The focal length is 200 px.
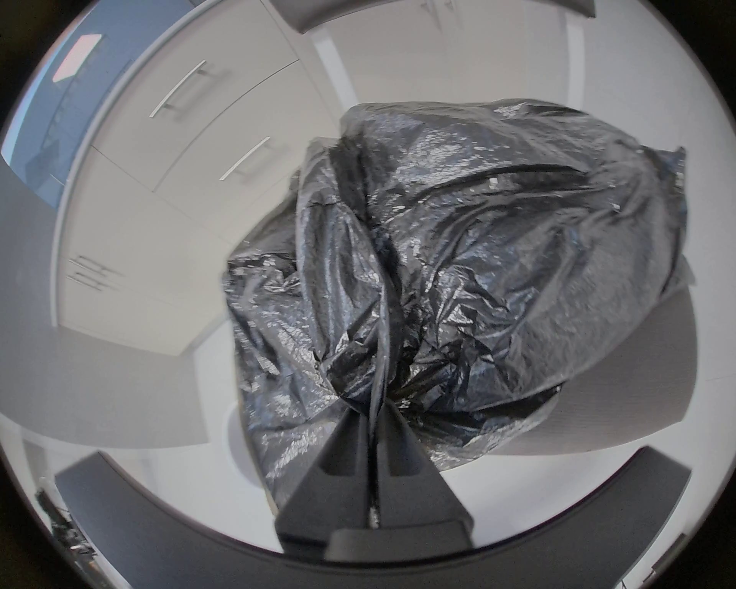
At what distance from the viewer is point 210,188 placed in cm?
37.0

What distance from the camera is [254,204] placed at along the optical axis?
1.550 ft

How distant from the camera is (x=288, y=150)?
398 mm

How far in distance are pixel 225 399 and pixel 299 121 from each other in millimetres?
1059

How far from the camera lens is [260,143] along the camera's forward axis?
13.73 inches

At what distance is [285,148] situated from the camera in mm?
393

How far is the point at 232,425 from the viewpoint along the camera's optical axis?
380 millimetres

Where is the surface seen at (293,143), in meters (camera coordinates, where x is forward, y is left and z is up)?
(0.391, 0.183, 0.371)

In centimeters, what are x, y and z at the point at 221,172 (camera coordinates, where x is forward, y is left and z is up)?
(35.8, 35.4, 29.5)

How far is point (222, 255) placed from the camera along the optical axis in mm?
542

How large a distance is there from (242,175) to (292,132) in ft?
0.528

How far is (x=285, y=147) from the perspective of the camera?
0.390 metres

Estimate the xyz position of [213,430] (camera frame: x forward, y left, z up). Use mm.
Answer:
(678, 751, -647)

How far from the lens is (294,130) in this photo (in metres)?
0.366

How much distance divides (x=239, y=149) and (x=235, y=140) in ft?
0.081

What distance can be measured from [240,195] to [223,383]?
806 mm
